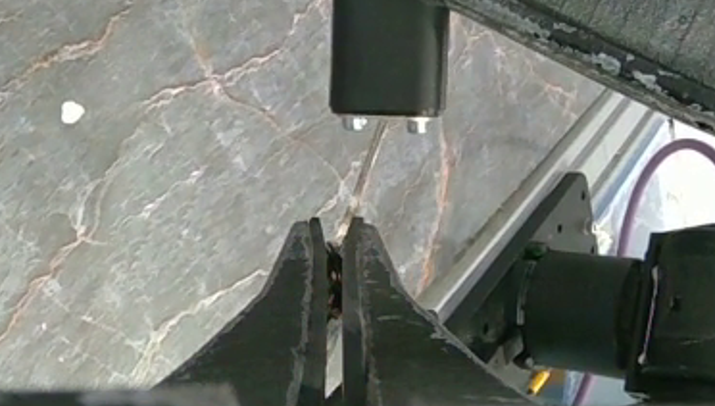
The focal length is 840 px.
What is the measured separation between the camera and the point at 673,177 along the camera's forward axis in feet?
2.314

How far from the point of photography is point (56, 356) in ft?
0.778

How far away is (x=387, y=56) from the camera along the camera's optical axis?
0.410 ft

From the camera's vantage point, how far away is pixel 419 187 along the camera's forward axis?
387 millimetres

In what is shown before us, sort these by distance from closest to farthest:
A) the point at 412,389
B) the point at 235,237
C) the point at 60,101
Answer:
the point at 412,389, the point at 60,101, the point at 235,237

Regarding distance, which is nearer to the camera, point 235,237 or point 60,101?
point 60,101

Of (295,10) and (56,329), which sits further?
(295,10)

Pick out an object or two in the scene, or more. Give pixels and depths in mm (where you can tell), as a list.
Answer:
- key (360,179)
- black lock block (389,43): 125 mm

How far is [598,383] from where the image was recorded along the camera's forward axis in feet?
1.733

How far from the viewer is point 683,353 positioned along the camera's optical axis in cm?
37.1

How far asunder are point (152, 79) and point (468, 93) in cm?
20.1

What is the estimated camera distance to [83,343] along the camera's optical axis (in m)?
0.244

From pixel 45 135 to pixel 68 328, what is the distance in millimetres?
55

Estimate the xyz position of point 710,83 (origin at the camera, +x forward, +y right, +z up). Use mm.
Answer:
(122, 52, 18)

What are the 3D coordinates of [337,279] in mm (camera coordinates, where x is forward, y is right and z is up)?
(122, -3, -11)

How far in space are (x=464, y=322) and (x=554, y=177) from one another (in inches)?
5.27

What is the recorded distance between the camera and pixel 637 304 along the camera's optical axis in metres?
0.409

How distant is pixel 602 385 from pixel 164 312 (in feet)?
1.137
